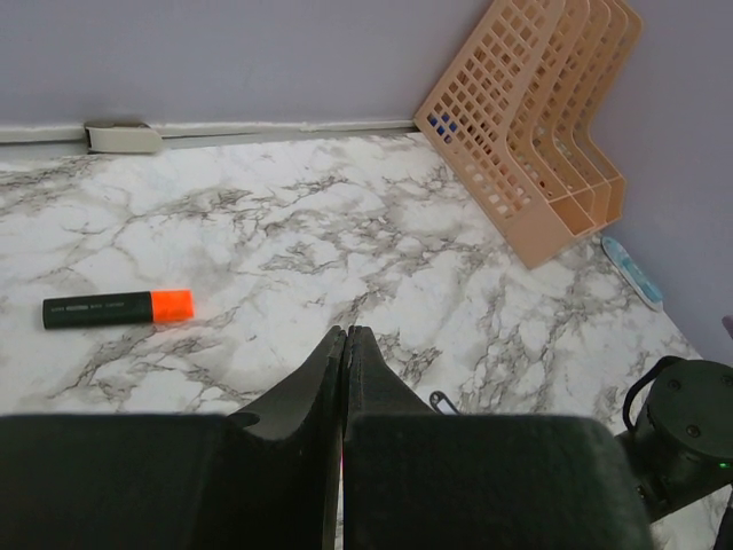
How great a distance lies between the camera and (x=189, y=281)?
406 millimetres

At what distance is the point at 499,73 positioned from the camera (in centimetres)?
63.8

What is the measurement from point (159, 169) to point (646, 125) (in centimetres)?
81.5

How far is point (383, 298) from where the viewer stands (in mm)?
509

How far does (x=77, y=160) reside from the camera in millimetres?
416

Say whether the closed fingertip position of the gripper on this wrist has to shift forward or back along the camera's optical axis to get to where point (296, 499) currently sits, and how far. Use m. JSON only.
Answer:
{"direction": "back", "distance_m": 0.094}

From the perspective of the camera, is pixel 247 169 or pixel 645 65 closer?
pixel 247 169

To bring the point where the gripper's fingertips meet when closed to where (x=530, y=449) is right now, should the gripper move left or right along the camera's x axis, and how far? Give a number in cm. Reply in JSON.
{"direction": "right", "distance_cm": 1.9}

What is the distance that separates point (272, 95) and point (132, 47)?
172mm

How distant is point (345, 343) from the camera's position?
126 mm

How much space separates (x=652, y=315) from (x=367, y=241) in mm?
579

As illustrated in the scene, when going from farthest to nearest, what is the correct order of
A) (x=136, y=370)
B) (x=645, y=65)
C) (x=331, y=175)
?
(x=645, y=65) → (x=331, y=175) → (x=136, y=370)

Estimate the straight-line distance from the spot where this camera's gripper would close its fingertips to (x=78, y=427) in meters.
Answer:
0.117

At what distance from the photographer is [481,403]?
19.55 inches

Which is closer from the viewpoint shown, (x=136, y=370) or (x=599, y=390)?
(x=136, y=370)

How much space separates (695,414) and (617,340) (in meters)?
0.502

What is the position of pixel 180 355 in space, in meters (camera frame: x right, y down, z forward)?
(-0.156, 0.061, 0.367)

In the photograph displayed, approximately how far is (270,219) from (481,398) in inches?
12.05

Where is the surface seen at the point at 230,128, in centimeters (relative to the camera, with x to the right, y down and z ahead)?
(-16.8, -18.2, 53.6)

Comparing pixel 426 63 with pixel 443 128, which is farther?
pixel 443 128

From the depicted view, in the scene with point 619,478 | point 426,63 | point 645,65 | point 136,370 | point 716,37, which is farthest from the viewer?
point 645,65

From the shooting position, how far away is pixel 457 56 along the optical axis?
0.671 meters

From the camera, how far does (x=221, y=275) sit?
0.425 m

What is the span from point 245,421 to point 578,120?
37.25 inches

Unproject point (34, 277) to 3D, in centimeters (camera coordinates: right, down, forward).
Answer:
(-26.1, -0.3, 34.5)

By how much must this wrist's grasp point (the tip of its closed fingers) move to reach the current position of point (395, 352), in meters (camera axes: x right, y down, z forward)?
(0.034, 0.057, 0.327)

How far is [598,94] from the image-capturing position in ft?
2.704
